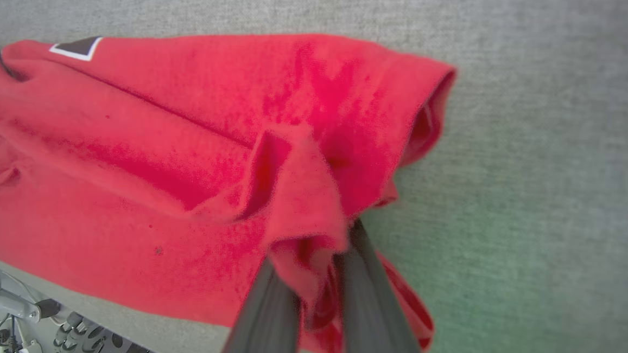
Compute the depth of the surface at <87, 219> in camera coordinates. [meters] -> 0.139 meters
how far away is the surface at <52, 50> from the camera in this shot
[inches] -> 5.1 inches
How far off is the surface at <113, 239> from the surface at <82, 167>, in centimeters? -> 3.9 centimeters
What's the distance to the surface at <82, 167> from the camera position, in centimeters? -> 12.2 centimeters
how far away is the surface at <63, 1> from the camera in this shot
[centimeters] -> 12.7 centimeters
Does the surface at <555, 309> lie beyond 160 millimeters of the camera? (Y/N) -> N
